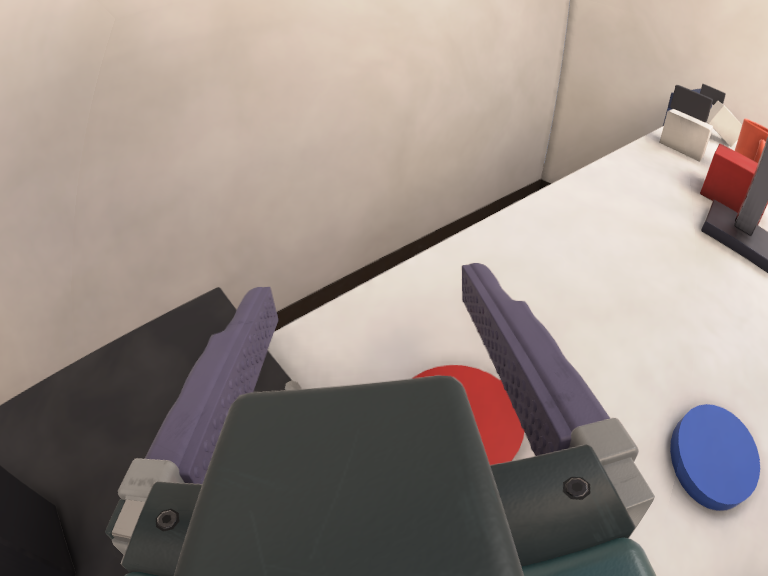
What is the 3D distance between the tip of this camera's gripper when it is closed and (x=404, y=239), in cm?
127.2

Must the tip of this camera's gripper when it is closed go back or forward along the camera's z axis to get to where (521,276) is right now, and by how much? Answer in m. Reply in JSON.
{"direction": "forward", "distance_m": 0.085}

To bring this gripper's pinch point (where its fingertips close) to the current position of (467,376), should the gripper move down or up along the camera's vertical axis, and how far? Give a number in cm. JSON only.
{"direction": "down", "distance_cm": 4.0}

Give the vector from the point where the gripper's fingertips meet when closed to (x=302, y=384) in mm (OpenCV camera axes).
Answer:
(-33, 45, 20)

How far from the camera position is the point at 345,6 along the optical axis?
793 mm

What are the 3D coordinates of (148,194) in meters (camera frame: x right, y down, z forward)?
(-0.507, -0.201, 0.737)

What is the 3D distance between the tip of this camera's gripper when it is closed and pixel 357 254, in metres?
1.14

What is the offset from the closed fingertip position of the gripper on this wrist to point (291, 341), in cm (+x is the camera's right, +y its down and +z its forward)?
(-4.3, 2.7, 4.2)

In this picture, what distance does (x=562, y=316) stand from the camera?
0.23 m

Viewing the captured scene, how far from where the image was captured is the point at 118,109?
599mm

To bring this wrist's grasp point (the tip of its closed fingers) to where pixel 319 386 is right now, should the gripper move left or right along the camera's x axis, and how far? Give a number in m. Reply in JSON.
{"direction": "left", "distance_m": 0.024}

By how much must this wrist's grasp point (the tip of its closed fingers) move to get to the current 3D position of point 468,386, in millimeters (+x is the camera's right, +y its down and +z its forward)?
(46, 44, 10)

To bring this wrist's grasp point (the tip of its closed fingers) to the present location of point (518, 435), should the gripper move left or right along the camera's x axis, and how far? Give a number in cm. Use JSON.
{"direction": "right", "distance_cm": 6.5}

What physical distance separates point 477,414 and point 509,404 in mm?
17

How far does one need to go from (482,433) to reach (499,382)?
0.098ft

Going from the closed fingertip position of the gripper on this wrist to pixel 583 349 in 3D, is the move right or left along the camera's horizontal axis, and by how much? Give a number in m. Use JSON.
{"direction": "right", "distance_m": 0.120}

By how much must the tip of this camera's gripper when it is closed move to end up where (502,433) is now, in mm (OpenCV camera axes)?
(58, 61, -9)

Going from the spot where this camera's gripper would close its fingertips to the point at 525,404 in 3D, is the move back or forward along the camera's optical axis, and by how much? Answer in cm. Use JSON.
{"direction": "back", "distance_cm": 7.3}

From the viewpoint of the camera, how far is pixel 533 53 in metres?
1.36

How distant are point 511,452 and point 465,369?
0.157 feet
